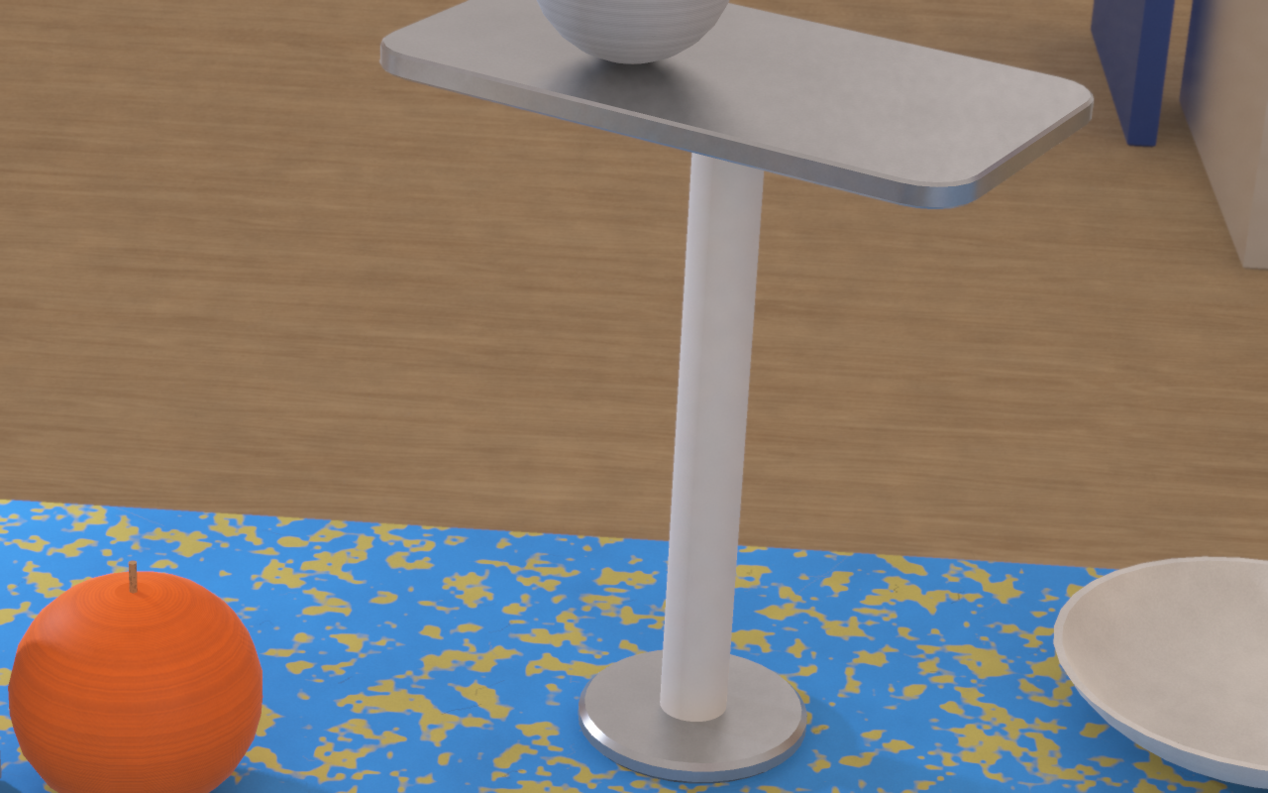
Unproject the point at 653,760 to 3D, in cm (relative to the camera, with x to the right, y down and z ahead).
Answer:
(0.6, 12.0, 93.7)

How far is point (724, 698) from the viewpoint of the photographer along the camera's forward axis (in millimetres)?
962

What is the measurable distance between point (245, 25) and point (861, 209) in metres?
0.998

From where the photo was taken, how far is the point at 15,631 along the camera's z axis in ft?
3.302

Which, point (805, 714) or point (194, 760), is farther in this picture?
point (805, 714)

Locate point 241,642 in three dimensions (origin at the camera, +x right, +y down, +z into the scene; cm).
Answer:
(-12.3, 7.7, 89.4)

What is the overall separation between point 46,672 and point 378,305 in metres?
2.204

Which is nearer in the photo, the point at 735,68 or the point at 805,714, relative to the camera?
the point at 735,68

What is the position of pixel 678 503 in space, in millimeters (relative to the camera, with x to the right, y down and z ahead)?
(14, 35, 929)

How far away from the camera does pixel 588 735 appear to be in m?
0.954

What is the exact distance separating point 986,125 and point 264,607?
34.5 cm

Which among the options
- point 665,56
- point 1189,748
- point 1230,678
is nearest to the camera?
point 665,56

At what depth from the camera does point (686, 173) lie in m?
3.470

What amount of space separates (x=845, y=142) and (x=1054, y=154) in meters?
2.828

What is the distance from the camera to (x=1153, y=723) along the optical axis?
3.210 feet

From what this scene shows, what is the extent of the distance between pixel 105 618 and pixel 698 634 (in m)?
0.196

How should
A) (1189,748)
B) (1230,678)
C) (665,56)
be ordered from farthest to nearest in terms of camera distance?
(1230,678) > (1189,748) > (665,56)

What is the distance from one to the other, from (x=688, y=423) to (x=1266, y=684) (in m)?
0.243

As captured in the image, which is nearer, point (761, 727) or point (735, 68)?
point (735, 68)

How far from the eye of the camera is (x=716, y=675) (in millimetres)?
953

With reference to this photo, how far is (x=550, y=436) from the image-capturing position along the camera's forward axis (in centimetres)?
279.8

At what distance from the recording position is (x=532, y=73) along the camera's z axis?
856mm

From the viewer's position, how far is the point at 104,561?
1.055 metres
